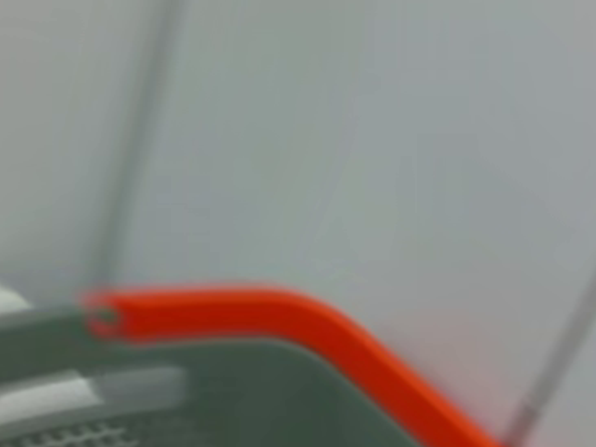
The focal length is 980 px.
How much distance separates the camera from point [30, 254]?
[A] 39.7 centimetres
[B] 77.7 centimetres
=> [B]
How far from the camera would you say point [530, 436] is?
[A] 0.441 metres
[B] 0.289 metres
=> [A]
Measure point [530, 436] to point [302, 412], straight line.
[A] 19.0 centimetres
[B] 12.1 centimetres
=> [B]
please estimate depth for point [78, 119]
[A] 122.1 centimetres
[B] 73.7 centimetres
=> [B]
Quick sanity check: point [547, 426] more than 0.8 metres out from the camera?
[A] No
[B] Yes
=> [A]
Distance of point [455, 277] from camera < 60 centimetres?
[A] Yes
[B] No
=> [A]
